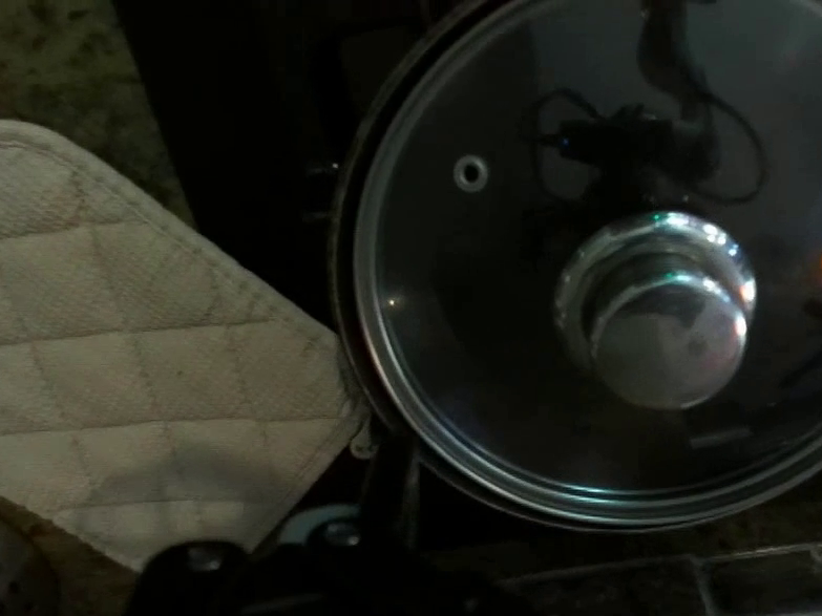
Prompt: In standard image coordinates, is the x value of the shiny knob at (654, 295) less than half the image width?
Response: no

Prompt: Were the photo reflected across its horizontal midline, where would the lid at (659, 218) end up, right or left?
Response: right

